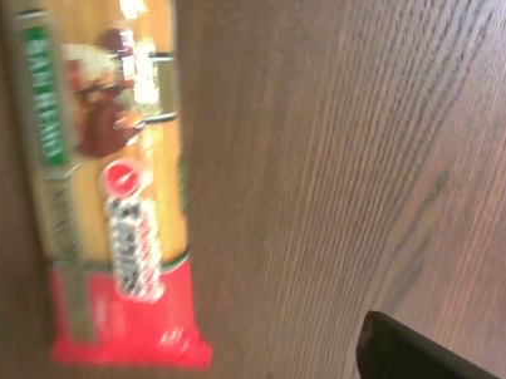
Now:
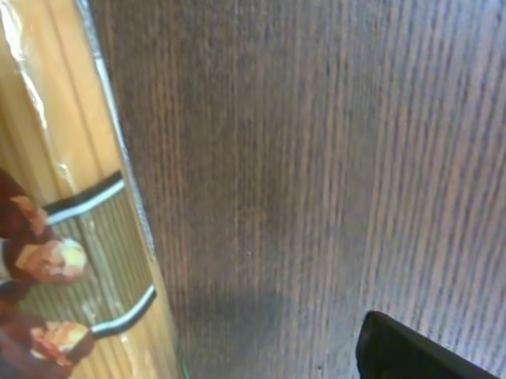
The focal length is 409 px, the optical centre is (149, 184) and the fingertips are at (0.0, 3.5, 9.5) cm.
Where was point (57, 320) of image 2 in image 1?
[130, 110]
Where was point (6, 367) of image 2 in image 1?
[100, 135]
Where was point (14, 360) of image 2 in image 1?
[104, 131]
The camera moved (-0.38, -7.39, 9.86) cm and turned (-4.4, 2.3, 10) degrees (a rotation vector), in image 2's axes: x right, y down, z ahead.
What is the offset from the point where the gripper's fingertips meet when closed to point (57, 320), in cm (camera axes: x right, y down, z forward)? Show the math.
In image 1: (130, 110)
Lens distortion: small
Corrected for the turn = (130, 110) rotated by (4.4, -2.3, -10) degrees = (98, 83)
Disparity in y = 83 - 320 = -237 px
Pixels from centre = 83 - 184 = -101 px
Depth = (focal length · move down - pixels from centre · move ahead) / disparity = (409 · (-7.39) - (-101) · 9.86) / (-237) = (-3022.51 - (-995.86)) / (-237) = -2026.65 / (-237) = 8.6 cm
Right of the camera = (x - centre x) · depth / focal length = (57 - 149) · 8.6 / 409 = -1.9 cm
Down from the camera = (y - centre y) · depth / focal length = (320 - 184) · 8.6 / 409 = 2.9 cm
From the fingertips = (right, down, depth) - fingertips = (-1.9, 2.9, 8.6) - (0.0, 3.5, 9.5) = (-1.9, -0.6, -0.9) cm
Is that point where the fingertips would close? yes
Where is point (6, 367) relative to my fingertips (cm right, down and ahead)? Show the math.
In image 1: (100, 135)
Lens distortion: small
Corrected for the turn = (100, 135) rotated by (4.4, -2.3, -10) degrees = (72, 113)
Disparity in y = 113 - 367 = -254 px
Pixels from centre = 113 - 184 = -71 px
Depth = (focal length · move down - pixels from centre · move ahead) / disparity = (409 · (-7.39) - (-71) · 9.86) / (-254) = (-3022.51 - (-700.06)) / (-254) = -2322.45 / (-254) = 9.1 cm
Right of the camera = (x - centre x) · depth / focal length = (6 - 149) · 9.1 / 409 = -3.2 cm
Down from the camera = (y - centre y) · depth / focal length = (367 - 184) · 9.1 / 409 = 4.1 cm
From the fingertips = (right, down, depth) - fingertips = (-3.2, 4.1, 9.1) - (0.0, 3.5, 9.5) = (-3.2, 0.6, -0.4) cm
Is that point where the fingertips would close? maybe
